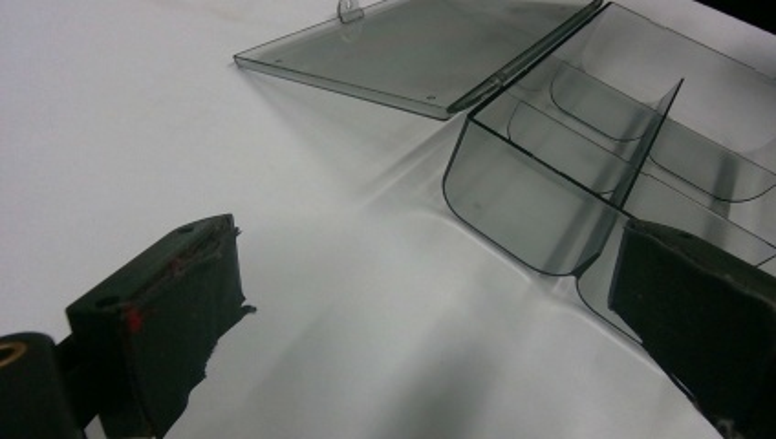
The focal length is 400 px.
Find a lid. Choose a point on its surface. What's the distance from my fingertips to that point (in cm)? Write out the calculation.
Where the fingertips would meet: at (422, 246), depth ≈ 11.4 cm
Lid: at (418, 55), depth ≈ 24.2 cm
Forward = object depth − fingertip depth = 24.2 − 11.4 = 12.8 cm
Right of the fingertips ≈ 0.9 cm
Down from the fingertips ≈ -10.8 cm
Straight-line distance = √(forward² + right² + down²) = √(12.8² + 0.9² + (-10.8)²) = 16.8 cm
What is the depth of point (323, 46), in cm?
22.8
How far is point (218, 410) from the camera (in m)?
0.106
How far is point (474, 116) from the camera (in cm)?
13.5
